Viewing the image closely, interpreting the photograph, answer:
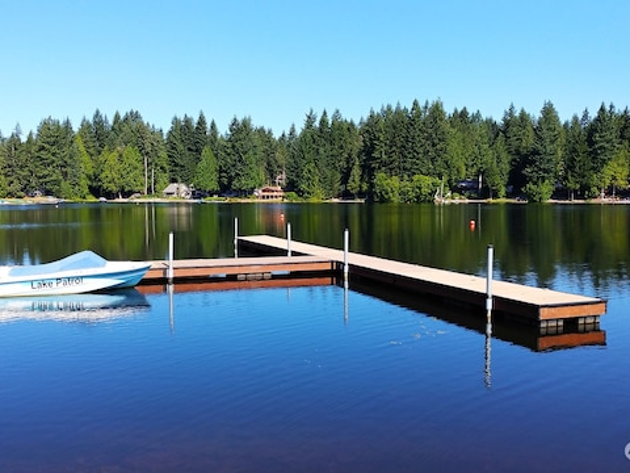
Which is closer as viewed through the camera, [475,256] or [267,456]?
[267,456]

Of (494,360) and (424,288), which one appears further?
(424,288)

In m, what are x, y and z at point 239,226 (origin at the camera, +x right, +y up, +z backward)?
(-7.85, 1.02, -71.00)

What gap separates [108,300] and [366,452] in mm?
17788

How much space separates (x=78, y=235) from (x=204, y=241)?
11.5 metres

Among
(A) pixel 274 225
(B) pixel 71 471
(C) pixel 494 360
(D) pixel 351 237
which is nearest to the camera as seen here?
(B) pixel 71 471

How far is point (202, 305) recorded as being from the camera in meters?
25.7

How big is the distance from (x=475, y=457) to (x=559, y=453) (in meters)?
1.44

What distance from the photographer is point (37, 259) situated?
1568 inches

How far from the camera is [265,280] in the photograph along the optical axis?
32.2 metres

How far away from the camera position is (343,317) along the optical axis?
917 inches

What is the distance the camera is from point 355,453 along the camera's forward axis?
11452 mm

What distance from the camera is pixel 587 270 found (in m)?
35.0

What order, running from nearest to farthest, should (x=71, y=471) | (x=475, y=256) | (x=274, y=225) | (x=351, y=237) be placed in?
(x=71, y=471)
(x=475, y=256)
(x=351, y=237)
(x=274, y=225)

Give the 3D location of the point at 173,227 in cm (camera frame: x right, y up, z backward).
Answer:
(-1389, 84, -6709)

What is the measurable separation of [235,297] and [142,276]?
444cm

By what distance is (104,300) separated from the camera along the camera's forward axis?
26.8m

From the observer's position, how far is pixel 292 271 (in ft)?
109

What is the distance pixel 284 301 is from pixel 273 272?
684 cm

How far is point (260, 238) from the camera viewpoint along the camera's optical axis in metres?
47.9

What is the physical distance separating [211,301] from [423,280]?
8.24m

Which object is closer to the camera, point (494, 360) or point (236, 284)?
point (494, 360)

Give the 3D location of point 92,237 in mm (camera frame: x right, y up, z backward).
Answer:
(-18036, -57, -55096)
